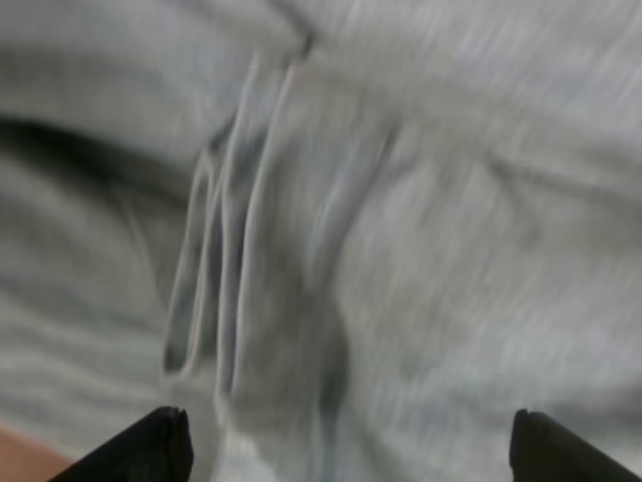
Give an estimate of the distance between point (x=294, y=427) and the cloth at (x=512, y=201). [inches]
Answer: around 3.4 inches
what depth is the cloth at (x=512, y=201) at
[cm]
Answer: around 11.9 centimetres
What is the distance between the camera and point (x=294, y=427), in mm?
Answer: around 146 millimetres
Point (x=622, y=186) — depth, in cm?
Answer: around 11.2 centimetres
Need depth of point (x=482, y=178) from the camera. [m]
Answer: around 0.119 metres
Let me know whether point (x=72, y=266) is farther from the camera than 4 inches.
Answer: yes
